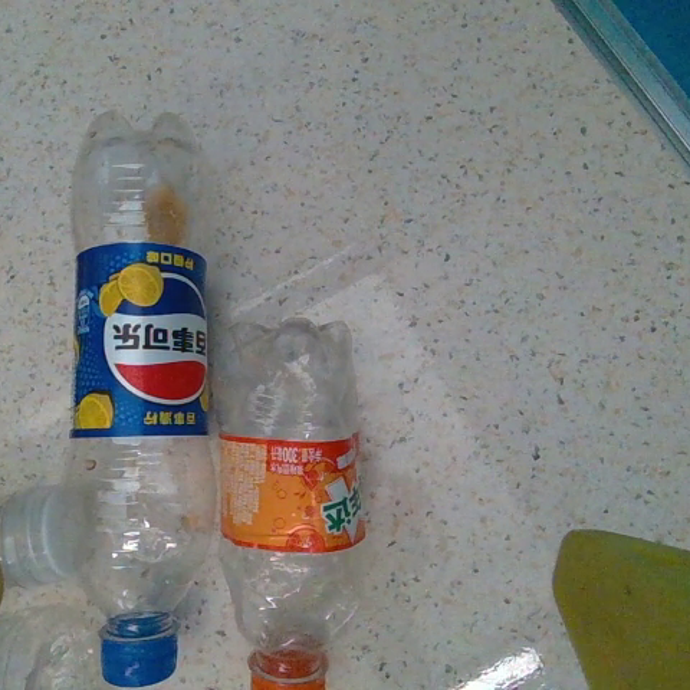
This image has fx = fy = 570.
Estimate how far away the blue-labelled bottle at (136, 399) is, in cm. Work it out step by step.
Actual size ≈ 5.3 cm
Edge pixels: (74, 399), (207, 399)
Size in the image = 207 − 74 = 133 px
Distance from the camera = focal length × actual size / size in the image = 570 × 5.3 / 133 = 22.7 cm
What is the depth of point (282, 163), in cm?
28.5
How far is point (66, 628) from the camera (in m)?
0.245
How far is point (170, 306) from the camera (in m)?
0.225
